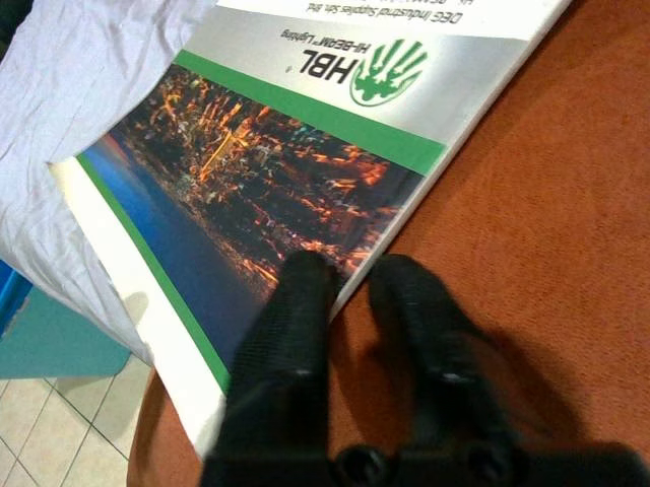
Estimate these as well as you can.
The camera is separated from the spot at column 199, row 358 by 125 mm.
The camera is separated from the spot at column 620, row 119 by 97 mm.
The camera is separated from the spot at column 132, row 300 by 158 mm.
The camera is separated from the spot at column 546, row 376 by 89 mm.
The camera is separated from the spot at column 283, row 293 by 89 mm.
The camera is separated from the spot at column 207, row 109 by 192 mm.
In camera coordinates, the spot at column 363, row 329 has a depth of 109 mm.
